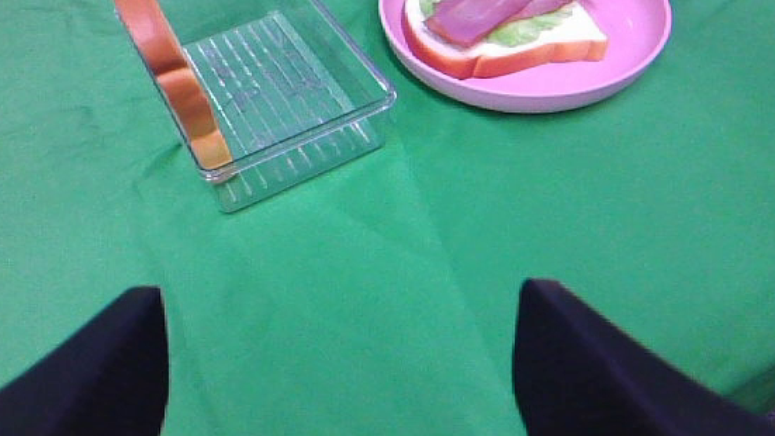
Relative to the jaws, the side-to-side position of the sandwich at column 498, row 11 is 121 millimetres right.
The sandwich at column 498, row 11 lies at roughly 500 millimetres from the camera.
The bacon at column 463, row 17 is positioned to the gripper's right.
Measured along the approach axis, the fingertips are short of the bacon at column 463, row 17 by 400 millimetres.
